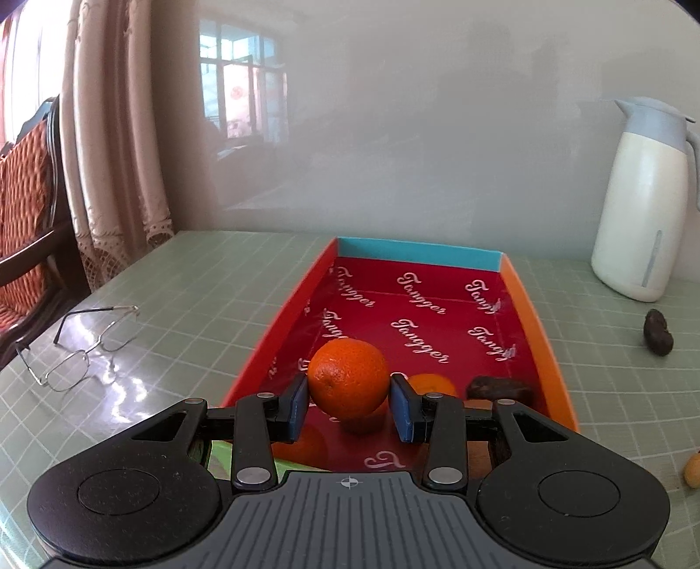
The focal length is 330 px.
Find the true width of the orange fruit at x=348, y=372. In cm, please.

3.3

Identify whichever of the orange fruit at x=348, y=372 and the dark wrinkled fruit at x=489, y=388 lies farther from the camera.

dark wrinkled fruit

